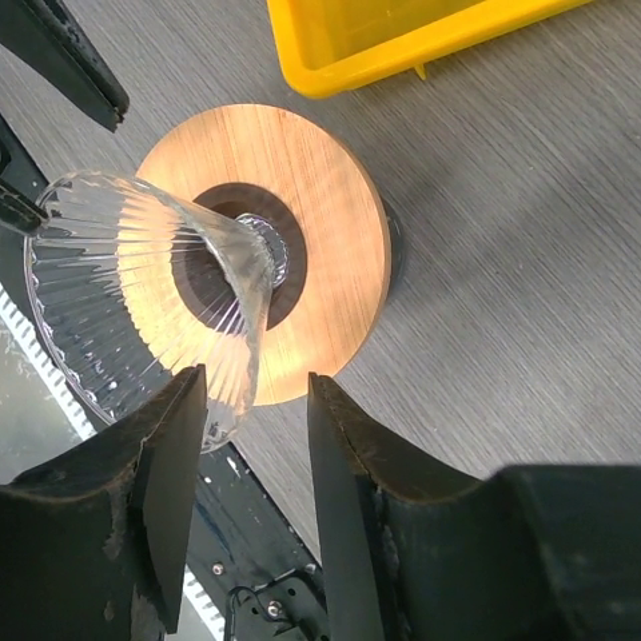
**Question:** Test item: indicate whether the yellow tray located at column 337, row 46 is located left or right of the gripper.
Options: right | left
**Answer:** right

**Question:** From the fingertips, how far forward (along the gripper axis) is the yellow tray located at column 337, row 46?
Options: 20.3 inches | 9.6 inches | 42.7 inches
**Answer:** 9.6 inches

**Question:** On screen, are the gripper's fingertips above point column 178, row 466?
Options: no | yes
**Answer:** yes

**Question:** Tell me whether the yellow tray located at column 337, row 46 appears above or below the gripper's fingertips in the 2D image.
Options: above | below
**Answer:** above

